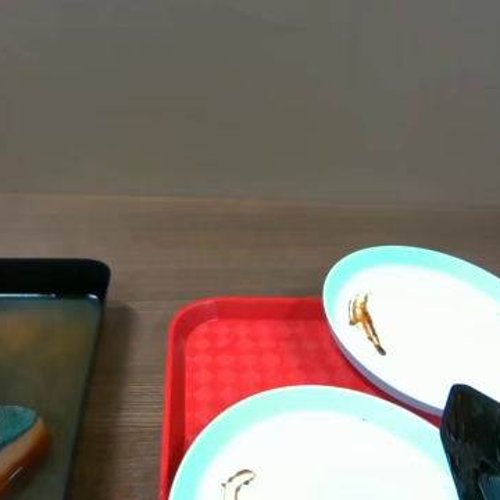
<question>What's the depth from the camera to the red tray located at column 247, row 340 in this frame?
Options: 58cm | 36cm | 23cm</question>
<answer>36cm</answer>
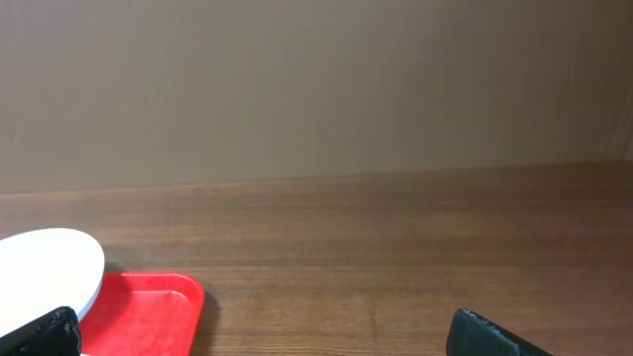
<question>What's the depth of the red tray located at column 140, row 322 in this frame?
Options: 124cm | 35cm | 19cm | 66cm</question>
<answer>35cm</answer>
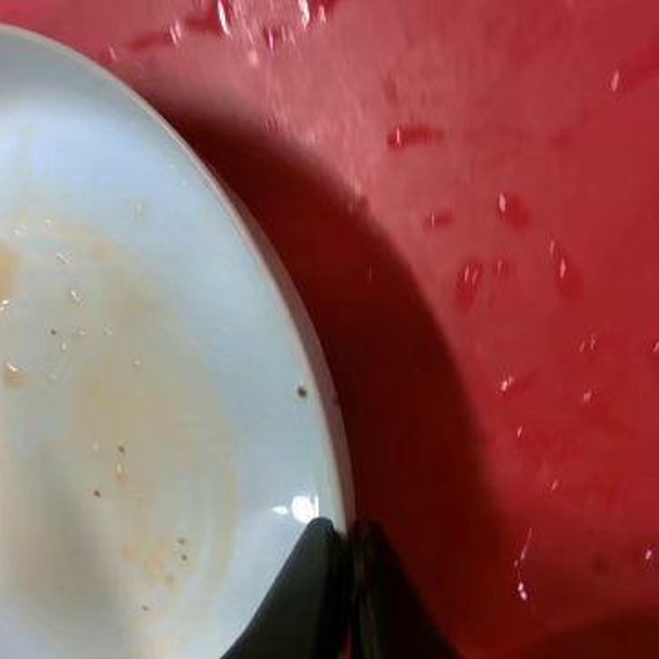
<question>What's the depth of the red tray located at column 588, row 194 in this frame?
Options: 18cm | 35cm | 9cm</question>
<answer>9cm</answer>
